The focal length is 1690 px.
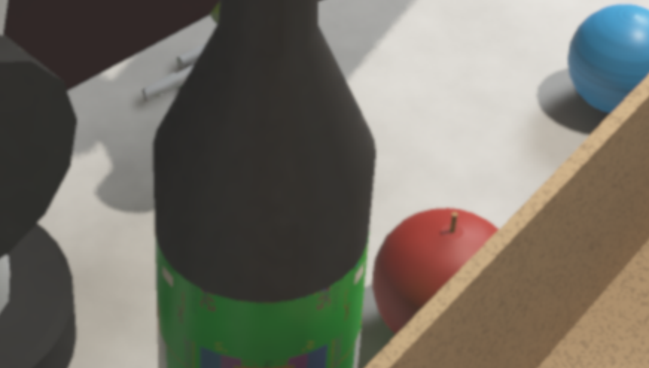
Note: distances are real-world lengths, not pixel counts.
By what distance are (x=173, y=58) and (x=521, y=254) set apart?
306 mm

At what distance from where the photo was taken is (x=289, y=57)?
526mm

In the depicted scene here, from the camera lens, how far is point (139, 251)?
79.3cm

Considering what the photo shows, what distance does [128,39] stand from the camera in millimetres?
1067

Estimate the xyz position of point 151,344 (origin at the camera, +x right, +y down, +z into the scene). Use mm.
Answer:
(-77, 72, 750)

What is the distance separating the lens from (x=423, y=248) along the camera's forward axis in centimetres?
72.2

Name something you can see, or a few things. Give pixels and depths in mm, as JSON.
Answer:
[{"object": "ball", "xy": [616, 52], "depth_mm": 846}, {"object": "bottle", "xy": [258, 198], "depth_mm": 539}]

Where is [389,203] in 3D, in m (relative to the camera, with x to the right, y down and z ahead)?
(0.032, 0.009, 0.826)

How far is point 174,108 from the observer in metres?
0.555

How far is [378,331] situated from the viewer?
0.763m

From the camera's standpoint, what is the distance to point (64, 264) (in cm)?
73.8

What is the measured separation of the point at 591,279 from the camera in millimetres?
758
